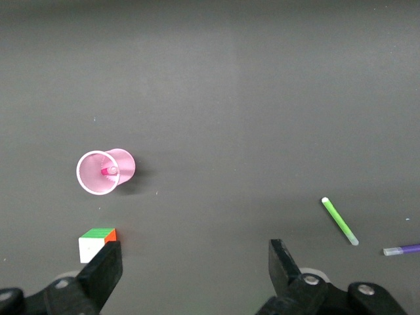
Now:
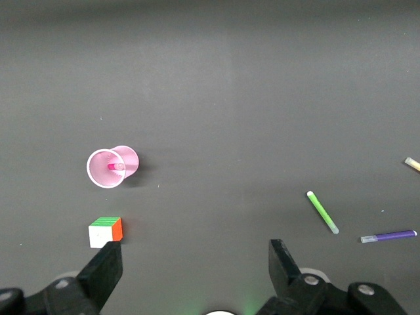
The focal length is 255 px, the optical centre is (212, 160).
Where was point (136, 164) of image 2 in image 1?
[132, 169]
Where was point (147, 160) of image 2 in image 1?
[144, 164]
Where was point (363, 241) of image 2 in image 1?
[386, 253]
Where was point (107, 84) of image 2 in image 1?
[101, 82]
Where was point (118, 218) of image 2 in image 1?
[112, 229]
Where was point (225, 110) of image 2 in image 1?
[229, 109]
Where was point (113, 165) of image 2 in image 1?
[106, 169]
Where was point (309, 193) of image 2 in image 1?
[324, 199]
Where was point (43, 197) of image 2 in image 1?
[30, 207]
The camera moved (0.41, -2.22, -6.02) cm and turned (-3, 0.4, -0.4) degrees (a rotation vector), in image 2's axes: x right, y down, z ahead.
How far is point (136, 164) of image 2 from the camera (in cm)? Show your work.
Same point in image 1: (132, 169)
Lens distortion: small
With the camera's turn undone = (132, 169) rotated by (3, -0.4, 0.4) degrees = (130, 155)
Disparity in y = 155 − 164 = -9 px, too small to triangulate
Depth ≈ 64.4 cm
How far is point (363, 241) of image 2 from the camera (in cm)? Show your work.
Same point in image 1: (386, 253)
Lens distortion: small
With the camera's turn undone = (386, 253) rotated by (3, -0.4, 0.4) degrees = (380, 239)
Disparity in x = 380 − 363 = 17 px
Pixels from centre = 380 − 212 = 168 px
Depth = (focal length × move right − pixels from centre × move ahead) / disparity = (255 × 0.41 − 168 × (-6.02)) / 17 = (104.55 − (-1011.36)) / 17 = 1115.91 / 17 = 65.6 cm
